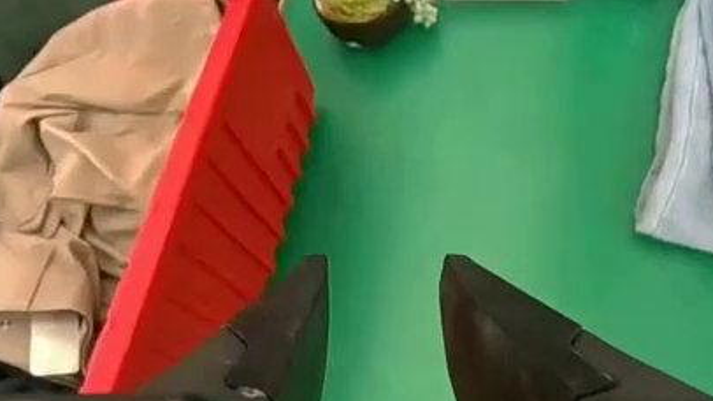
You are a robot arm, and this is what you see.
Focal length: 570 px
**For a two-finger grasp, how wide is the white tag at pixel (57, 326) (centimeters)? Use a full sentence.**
A grasp on the white tag at pixel (57, 326) requires a jaw opening of about 3.9 cm.

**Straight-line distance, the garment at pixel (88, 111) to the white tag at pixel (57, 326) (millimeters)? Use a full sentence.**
In the real scene, the garment at pixel (88, 111) and the white tag at pixel (57, 326) are separated by 188 mm, point to point.

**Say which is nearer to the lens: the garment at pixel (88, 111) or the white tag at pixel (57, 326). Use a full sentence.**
Looking at the garment at pixel (88, 111) and the white tag at pixel (57, 326), the camera sits closer to the white tag.

